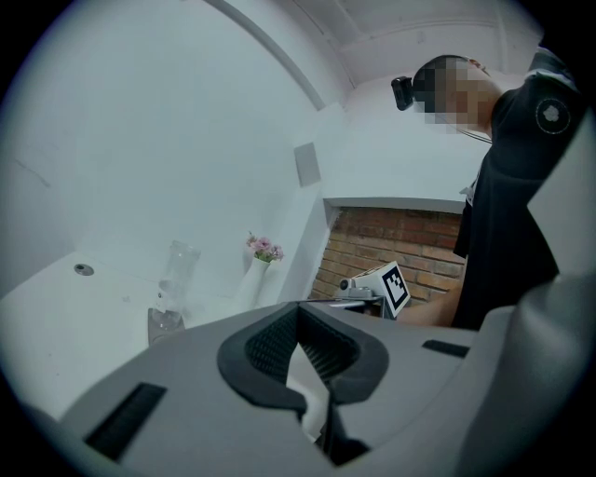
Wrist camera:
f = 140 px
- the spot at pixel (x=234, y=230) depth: 59.1 centimetres.
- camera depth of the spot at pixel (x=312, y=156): 68.7 centimetres.
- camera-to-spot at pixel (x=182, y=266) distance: 24.8 centimetres.
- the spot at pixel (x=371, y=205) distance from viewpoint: 64.6 centimetres.
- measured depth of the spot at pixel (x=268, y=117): 60.7 centimetres.
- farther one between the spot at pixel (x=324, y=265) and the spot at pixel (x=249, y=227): The spot at pixel (x=324, y=265).
